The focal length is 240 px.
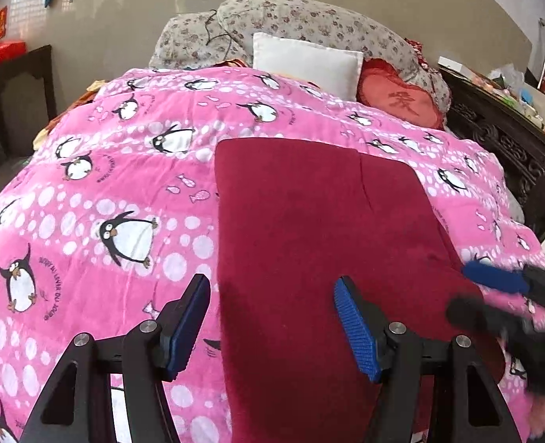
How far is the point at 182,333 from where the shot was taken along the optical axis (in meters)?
0.076

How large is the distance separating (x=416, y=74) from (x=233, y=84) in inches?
38.51

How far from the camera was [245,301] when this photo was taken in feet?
0.388

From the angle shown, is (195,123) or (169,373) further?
(195,123)

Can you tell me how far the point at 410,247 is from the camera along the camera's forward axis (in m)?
0.148

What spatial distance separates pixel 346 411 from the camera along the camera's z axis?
0.082 metres

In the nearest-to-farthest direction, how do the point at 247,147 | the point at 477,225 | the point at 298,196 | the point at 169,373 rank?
the point at 169,373 → the point at 298,196 → the point at 247,147 → the point at 477,225

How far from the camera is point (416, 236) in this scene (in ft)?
0.502

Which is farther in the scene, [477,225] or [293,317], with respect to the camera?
[477,225]

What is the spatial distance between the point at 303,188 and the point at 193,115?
18.3 cm

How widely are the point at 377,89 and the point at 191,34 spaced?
0.732m

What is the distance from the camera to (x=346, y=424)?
7.7cm

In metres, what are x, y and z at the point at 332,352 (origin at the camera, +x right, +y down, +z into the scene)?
(0.029, 0.064, 0.103)

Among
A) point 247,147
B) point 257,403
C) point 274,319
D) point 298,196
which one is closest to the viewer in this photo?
point 257,403

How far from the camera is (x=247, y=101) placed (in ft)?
0.973

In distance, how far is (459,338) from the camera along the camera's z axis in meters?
0.061

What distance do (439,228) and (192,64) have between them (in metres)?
0.927

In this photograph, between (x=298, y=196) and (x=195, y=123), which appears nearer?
(x=298, y=196)

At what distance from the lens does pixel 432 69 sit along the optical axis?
0.824 m

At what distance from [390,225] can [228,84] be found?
1.024 ft

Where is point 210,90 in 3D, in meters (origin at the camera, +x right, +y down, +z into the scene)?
(-0.088, -0.184, 0.299)

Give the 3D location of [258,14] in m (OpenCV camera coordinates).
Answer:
(-0.051, -0.778, 0.669)

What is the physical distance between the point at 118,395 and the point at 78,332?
5.0cm
